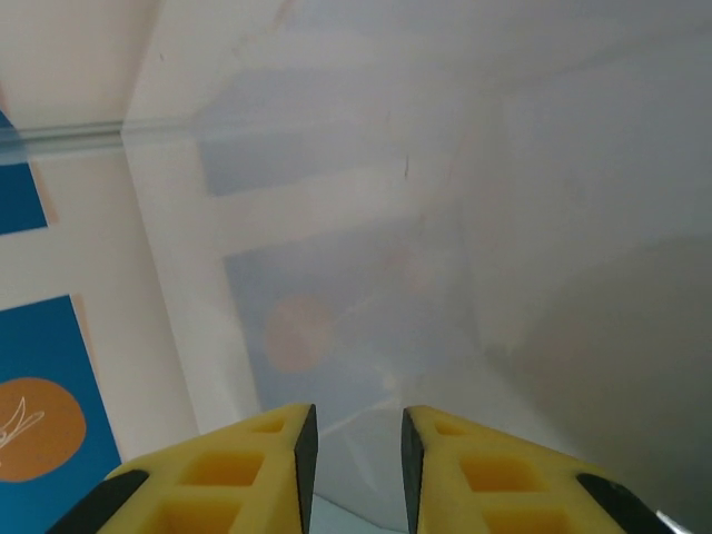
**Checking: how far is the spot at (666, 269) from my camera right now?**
around 61 mm

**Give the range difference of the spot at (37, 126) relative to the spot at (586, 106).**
around 525 mm

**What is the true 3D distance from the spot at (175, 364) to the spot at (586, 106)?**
around 809 mm

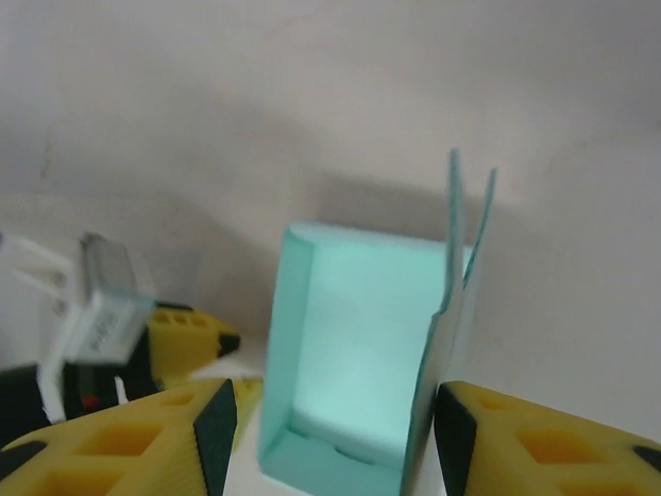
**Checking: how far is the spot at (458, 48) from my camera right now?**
around 235 mm

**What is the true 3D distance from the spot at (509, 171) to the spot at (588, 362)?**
around 111 mm

